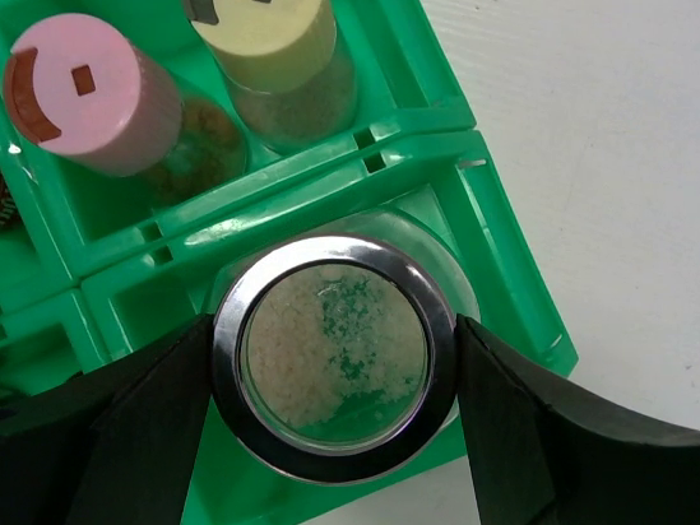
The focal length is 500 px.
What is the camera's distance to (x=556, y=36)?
0.876 ft

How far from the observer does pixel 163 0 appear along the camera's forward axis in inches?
9.17

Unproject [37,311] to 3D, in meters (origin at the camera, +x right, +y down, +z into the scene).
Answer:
(-0.122, 0.019, 0.195)

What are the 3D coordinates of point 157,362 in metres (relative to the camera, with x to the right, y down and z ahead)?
(-0.040, 0.021, 0.105)

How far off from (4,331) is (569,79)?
294mm

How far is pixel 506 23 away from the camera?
0.268 meters

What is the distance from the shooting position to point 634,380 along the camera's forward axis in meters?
0.264

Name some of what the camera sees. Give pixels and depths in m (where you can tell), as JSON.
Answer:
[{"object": "pink-capped shaker", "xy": [83, 91], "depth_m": 0.163}, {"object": "clear glass jar", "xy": [335, 354]}, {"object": "yellow-green-capped shaker", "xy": [262, 1], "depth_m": 0.160}]

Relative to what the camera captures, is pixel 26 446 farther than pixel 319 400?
No

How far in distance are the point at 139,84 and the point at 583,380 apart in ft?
0.823

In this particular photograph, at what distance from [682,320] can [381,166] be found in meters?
0.194

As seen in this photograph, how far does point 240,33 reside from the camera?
0.161 meters

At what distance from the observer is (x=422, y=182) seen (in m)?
0.257

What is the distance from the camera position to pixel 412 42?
8.97 inches

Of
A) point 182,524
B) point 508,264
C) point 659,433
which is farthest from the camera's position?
point 508,264

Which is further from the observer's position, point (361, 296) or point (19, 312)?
point (19, 312)

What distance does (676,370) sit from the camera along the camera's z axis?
0.866ft

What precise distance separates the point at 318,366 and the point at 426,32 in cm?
17.5
